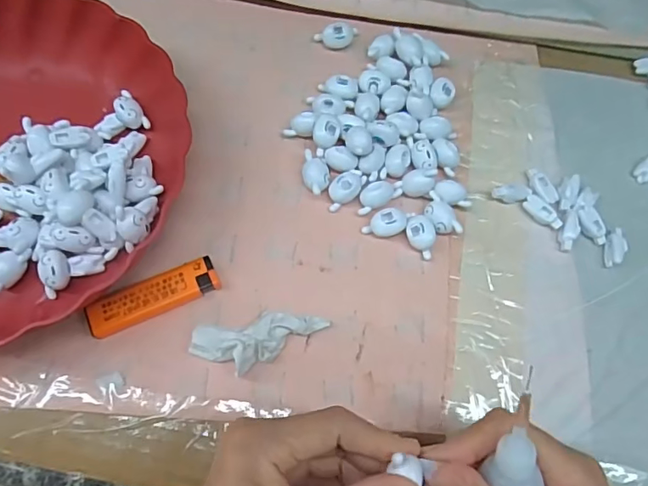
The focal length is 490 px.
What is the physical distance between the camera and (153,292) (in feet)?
0.99

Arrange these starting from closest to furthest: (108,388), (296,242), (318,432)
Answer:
(318,432)
(108,388)
(296,242)

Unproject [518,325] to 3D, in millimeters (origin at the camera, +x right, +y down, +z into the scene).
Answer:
(125, 53, 316)

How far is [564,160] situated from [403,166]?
0.411 feet

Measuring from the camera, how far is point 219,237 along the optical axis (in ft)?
1.09

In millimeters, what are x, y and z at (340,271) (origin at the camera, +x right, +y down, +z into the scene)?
(11, 19, 326)

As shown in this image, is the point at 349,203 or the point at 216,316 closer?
the point at 216,316

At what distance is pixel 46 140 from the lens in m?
0.31

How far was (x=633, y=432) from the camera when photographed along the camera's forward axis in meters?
0.30

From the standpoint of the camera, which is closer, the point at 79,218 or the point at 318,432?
the point at 318,432

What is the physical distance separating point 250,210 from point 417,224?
0.11 meters

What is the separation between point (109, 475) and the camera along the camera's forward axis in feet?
0.91

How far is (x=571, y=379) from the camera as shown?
30.7 cm

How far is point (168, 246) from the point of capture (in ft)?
1.06

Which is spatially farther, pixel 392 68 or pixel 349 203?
pixel 392 68

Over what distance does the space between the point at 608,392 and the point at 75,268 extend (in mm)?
341

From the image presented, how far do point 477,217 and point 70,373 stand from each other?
28.1cm

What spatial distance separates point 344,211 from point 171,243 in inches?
4.66

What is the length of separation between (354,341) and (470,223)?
11.7cm

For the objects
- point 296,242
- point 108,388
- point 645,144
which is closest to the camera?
point 108,388

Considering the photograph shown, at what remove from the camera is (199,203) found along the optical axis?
0.34 m

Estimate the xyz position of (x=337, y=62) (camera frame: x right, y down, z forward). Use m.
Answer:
(0.011, -0.144, 0.391)

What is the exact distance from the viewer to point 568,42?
0.40 meters
